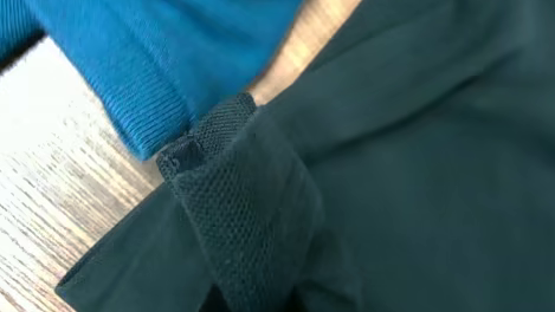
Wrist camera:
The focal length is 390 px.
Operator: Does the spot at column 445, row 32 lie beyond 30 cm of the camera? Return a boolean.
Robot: False
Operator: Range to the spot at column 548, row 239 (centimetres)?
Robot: 17.7
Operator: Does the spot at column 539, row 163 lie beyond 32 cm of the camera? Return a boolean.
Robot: False
